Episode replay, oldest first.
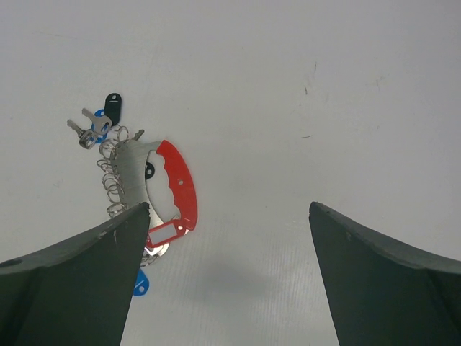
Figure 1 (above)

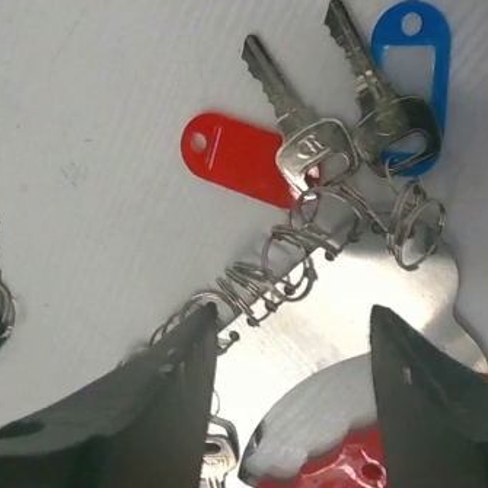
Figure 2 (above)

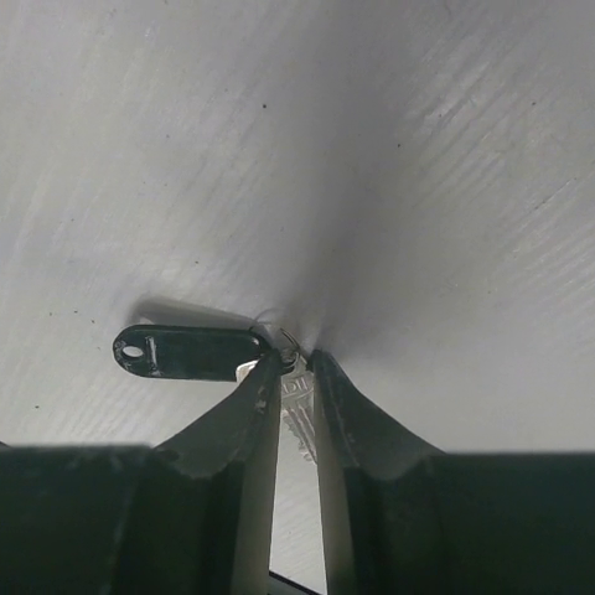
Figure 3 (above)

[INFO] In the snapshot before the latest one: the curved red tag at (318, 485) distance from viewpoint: 9 inches
